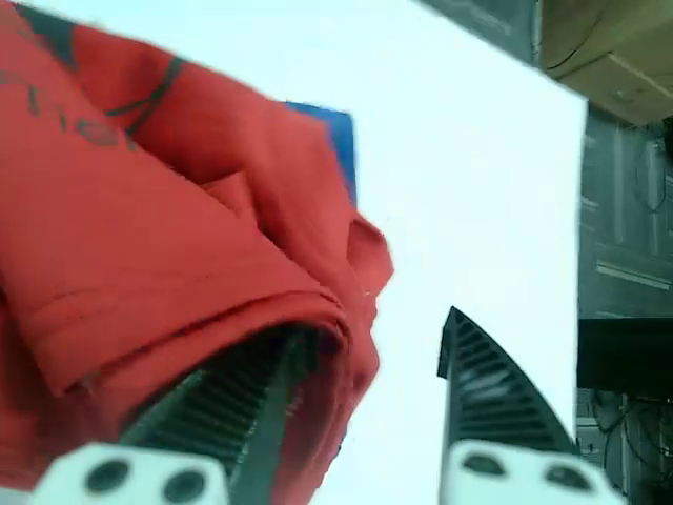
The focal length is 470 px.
Query: From this vantage point, how far off is the point at 375,490?
(A) 25.0 cm (B) 42.4 cm (C) 71.9 cm
Result: (A) 25.0 cm
Query: What distance is the point at 604,153 from the camera at?
(A) 57.1 cm (B) 96.1 cm (C) 161.6 cm
Result: (C) 161.6 cm
Query: For this image, determine the depth of the point at 607,404.
(A) 32.2 cm (B) 288.8 cm (C) 66.9 cm (D) 139.0 cm
Result: (D) 139.0 cm
Query: depth from camera for the point at 372,173
(A) 73.2 cm (B) 44.7 cm (C) 27.3 cm (D) 16.7 cm
Result: (C) 27.3 cm
Query: Range to the point at 363,20?
(A) 57.5 cm (B) 13.8 cm (C) 28.2 cm (D) 117.5 cm
Result: (C) 28.2 cm
Query: Where along the depth axis is the point at 439,33, counting from the camera?
(A) 22.1 cm (B) 31.1 cm
Result: (B) 31.1 cm
